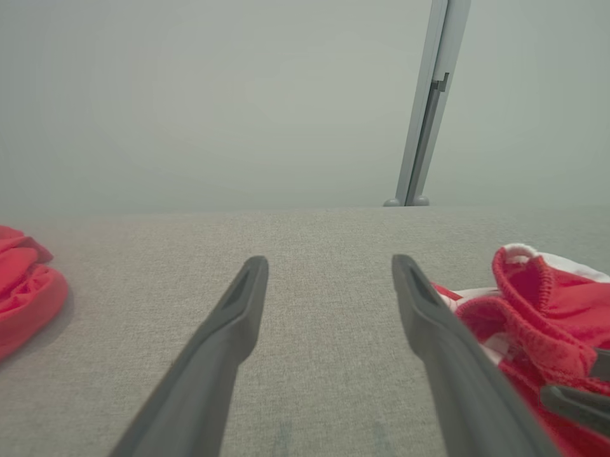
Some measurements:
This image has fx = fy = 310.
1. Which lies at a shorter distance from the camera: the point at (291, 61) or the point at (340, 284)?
the point at (340, 284)
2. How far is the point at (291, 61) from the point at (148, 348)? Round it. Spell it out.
twenty inches
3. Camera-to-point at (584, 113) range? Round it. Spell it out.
twenty-five inches
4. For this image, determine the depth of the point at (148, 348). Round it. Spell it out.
eight inches
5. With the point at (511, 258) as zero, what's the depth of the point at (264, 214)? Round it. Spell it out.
eight inches
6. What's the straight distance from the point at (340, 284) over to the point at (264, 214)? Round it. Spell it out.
six inches
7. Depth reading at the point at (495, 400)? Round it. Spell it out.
two inches
